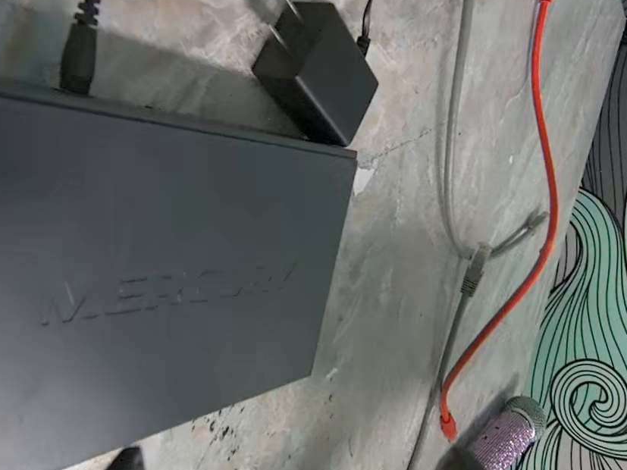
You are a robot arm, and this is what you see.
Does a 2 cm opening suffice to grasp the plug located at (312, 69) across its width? No.
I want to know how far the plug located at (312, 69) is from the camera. 19.7 cm.
